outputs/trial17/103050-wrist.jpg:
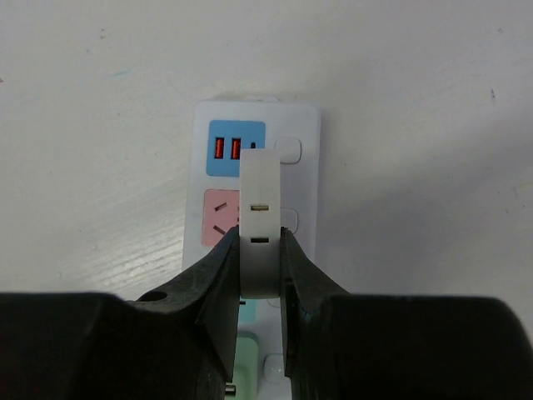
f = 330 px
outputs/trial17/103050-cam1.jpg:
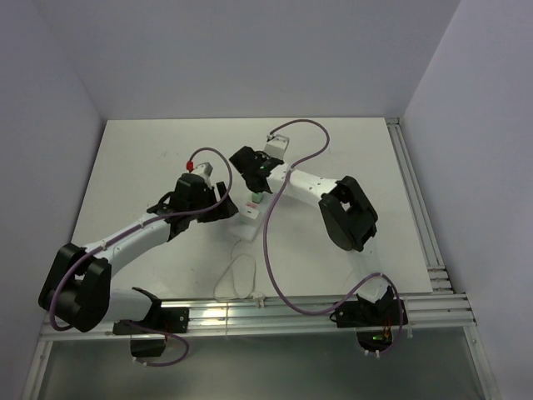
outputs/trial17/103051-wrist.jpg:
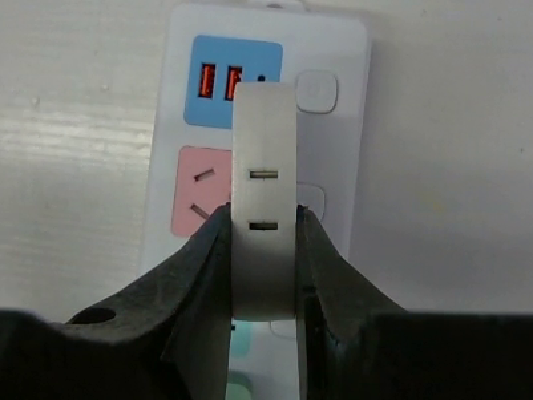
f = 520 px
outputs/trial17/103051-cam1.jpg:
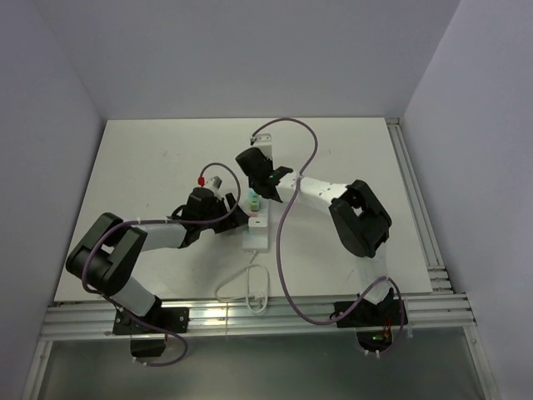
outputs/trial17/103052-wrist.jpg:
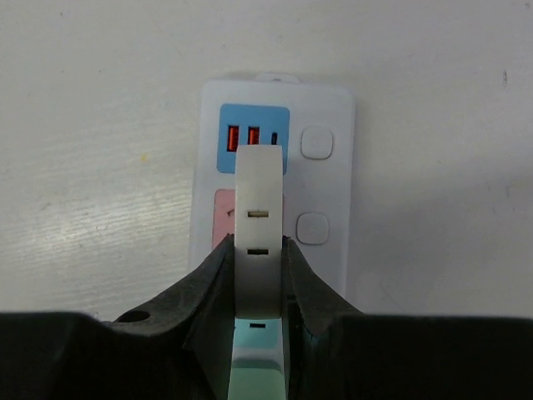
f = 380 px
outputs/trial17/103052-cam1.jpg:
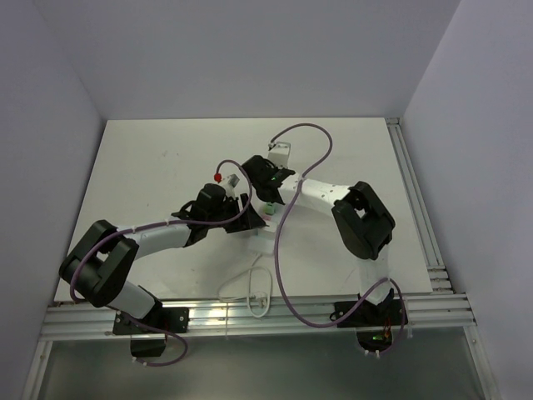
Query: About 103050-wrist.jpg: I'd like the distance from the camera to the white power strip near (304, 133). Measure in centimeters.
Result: About 19.4 cm from the camera.
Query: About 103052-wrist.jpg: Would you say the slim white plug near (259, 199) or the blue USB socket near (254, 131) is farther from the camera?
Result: The blue USB socket, it's more distant.
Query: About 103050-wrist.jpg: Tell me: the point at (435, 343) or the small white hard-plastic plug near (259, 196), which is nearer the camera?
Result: That would be the point at (435, 343).
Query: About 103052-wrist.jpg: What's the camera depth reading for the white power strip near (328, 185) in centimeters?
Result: The white power strip near (328, 185) sits about 20.2 cm away.
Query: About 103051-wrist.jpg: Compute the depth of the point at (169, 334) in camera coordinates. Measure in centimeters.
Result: That's 7.6 cm.
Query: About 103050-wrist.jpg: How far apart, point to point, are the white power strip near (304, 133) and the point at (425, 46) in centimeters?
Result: It's about 11.3 cm.
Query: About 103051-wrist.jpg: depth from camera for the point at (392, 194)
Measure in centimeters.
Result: The depth is 22.1 cm.
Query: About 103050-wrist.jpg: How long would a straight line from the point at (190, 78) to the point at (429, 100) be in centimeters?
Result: I get 16.6 cm.
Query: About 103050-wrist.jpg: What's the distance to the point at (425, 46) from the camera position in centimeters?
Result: 22.4 cm from the camera.
